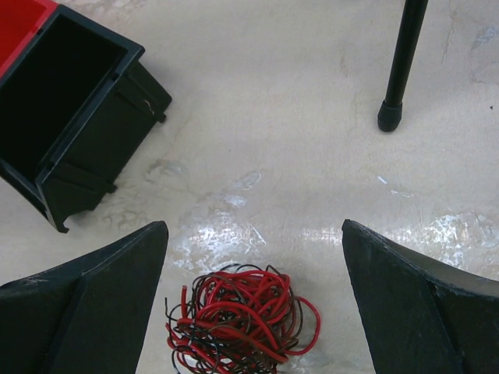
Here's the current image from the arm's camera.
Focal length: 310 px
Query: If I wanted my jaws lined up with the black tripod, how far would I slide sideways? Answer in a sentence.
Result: The left/right displacement of the black tripod relative to the tool tip is 11.0 cm to the right.
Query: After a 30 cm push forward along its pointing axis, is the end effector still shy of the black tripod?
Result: no
